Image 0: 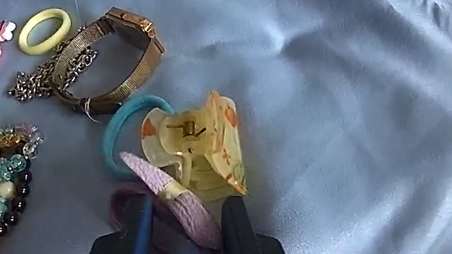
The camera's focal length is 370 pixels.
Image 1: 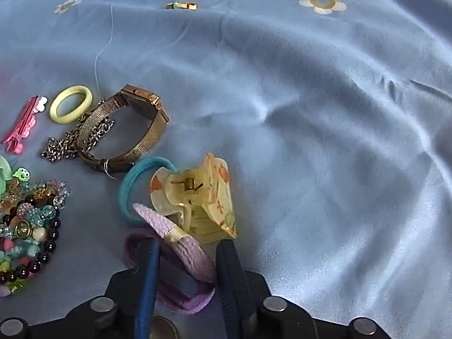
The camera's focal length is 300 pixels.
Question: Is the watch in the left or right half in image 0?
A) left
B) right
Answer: A

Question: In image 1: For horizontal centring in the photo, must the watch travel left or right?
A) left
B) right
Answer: B

